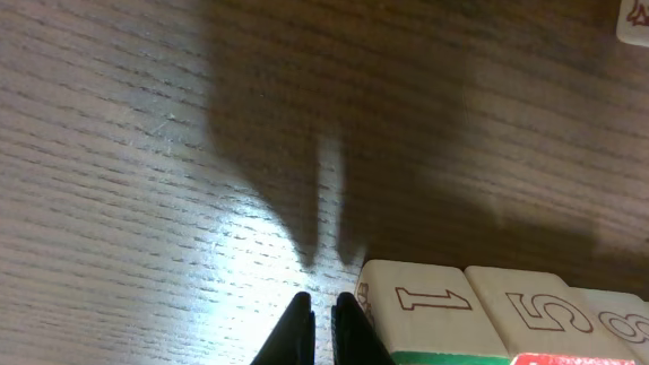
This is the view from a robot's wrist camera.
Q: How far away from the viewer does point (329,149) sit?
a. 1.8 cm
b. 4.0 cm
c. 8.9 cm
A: c.
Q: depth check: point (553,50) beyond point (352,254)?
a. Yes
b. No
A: b.
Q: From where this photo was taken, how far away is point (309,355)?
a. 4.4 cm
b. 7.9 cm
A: b.
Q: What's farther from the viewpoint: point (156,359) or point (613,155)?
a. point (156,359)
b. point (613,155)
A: a.
